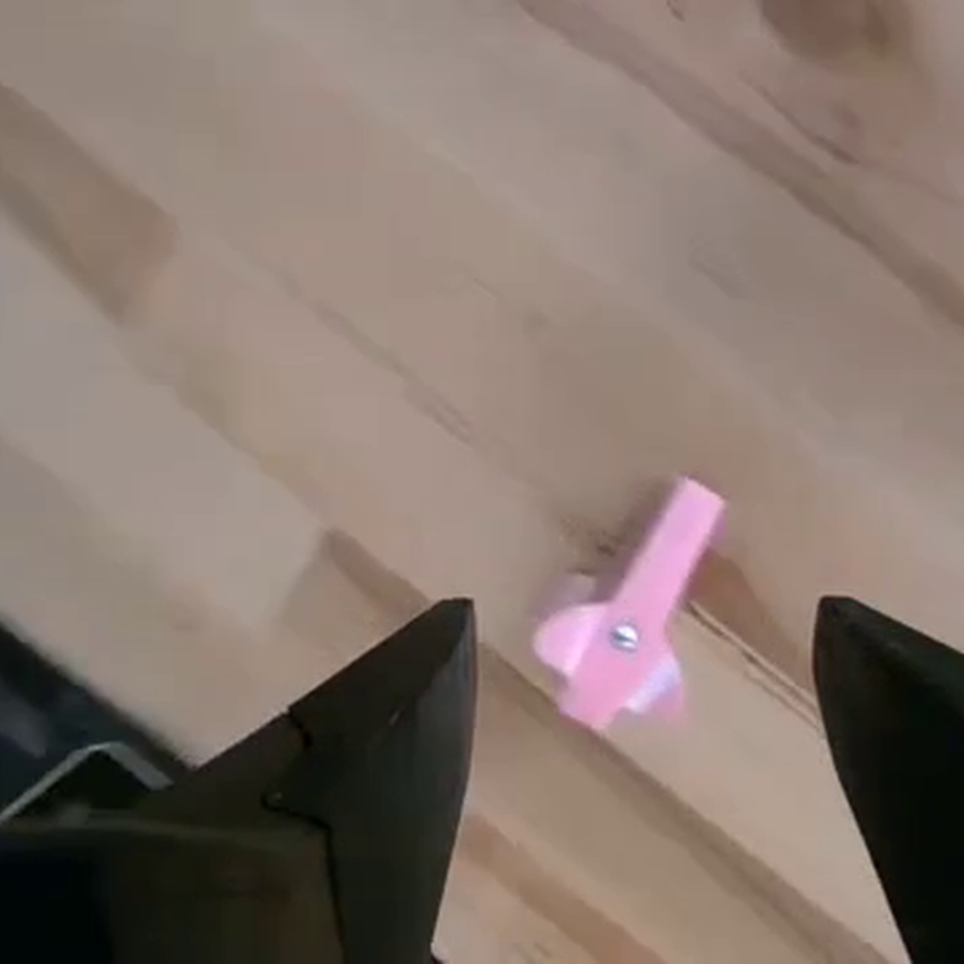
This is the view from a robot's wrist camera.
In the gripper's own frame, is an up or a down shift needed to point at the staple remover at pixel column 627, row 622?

It's down.

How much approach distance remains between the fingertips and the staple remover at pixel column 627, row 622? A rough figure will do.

Still 5 centimeters.

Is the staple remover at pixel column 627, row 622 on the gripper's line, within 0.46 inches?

no

